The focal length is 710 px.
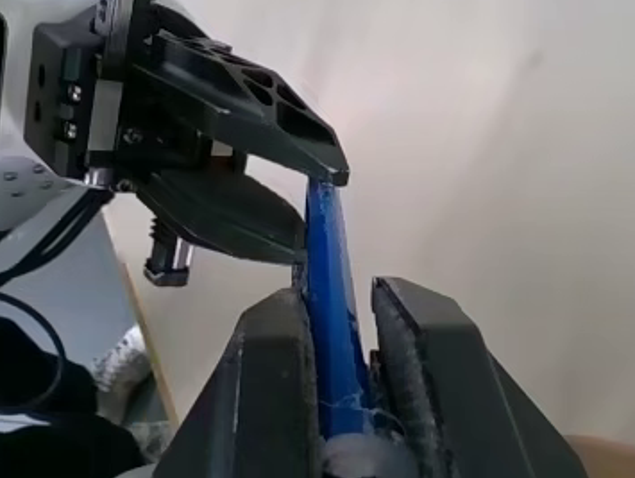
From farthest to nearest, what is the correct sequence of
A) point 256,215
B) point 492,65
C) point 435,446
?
point 492,65
point 256,215
point 435,446

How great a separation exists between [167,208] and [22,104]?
0.171 feet

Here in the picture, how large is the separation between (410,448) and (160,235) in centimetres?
15.6

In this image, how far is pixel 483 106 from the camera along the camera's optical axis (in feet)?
0.928

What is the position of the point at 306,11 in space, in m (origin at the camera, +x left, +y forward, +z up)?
(0.006, 0.361, 0.116)

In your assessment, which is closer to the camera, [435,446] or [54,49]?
[435,446]

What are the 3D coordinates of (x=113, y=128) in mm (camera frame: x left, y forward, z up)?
(54, 187, 29)

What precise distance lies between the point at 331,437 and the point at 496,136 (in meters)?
0.224

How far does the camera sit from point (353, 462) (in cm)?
6.6

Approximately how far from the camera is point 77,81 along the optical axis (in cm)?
17.9

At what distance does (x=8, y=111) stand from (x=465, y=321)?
0.165m

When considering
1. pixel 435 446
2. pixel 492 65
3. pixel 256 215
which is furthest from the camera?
pixel 492 65

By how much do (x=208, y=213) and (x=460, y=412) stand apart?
0.408ft

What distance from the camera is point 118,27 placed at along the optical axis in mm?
178

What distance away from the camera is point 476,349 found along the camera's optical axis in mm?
74

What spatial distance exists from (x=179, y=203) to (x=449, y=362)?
0.420ft

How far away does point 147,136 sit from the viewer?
193 millimetres

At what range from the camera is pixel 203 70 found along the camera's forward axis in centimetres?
17.1

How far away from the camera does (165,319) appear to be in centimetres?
32.8

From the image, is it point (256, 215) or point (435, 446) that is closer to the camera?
point (435, 446)

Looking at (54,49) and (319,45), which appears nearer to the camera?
(54,49)

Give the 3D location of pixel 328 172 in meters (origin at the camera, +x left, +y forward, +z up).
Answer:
(-0.002, 0.151, 0.014)

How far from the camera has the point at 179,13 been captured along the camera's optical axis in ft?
0.647
